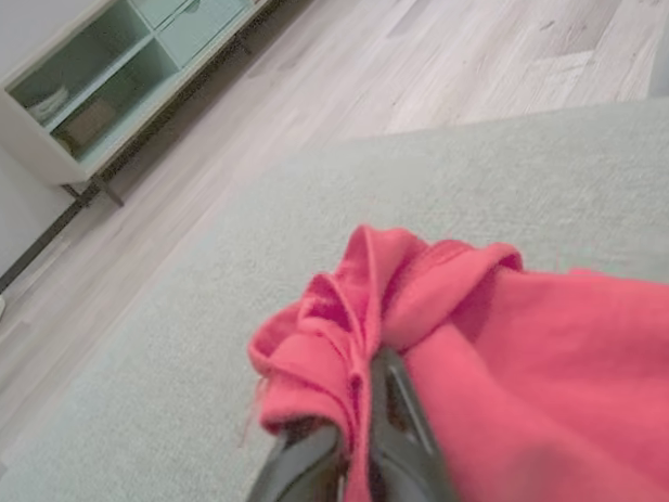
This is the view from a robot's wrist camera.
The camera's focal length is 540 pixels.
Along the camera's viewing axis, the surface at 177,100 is 249.3 centimetres out.
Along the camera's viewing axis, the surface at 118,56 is 207.0 centimetres out.
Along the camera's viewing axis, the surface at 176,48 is 210.6 centimetres out.
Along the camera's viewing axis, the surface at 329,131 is 148.9 centimetres out.
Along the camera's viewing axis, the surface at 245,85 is 221.2 centimetres out.
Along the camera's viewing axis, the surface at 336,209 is 39.7 centimetres out.
